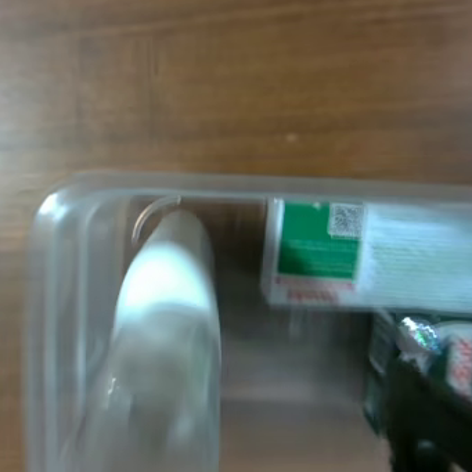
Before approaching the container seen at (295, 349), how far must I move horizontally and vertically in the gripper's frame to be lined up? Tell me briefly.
Go 6.3cm right and 9.1cm down.
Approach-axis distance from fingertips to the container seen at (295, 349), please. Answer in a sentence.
Along where the gripper points, the separation between its tips and the container seen at (295, 349) is 11.2cm.
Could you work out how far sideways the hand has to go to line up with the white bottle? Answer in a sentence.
Measured sideways from the fingers, the position of the white bottle is 0.4cm left.
